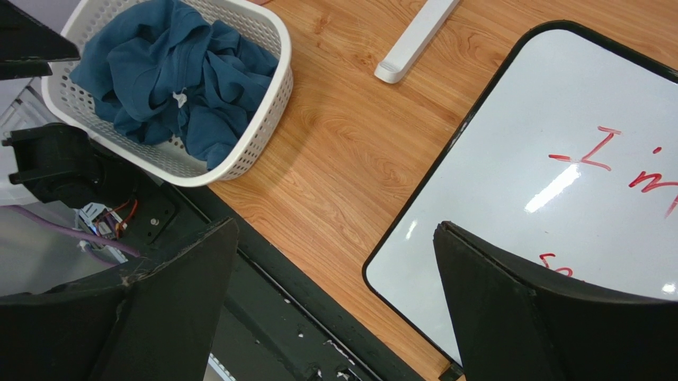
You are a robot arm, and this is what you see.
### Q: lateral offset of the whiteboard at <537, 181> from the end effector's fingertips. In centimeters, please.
Right: 15.3 centimeters

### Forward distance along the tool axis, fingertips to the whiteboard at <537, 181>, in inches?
About 3.3 inches

